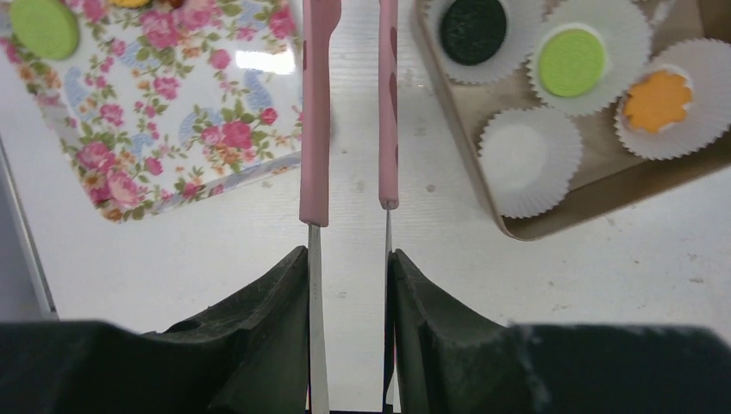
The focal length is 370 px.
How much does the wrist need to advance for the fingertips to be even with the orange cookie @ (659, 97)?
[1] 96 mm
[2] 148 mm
[2]
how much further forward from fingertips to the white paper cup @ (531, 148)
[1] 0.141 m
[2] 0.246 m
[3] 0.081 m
[1]
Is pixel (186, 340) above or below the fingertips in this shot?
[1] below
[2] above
[1]
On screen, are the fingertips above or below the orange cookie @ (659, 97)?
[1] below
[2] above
[1]
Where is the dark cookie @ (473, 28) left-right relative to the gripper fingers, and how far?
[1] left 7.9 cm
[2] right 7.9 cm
[2]
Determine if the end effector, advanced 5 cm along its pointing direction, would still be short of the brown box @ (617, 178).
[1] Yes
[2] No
[1]
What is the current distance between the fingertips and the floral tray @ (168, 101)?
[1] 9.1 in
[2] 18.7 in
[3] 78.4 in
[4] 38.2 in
[1]
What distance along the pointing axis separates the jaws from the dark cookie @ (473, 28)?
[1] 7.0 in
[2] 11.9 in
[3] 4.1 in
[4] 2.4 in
[1]
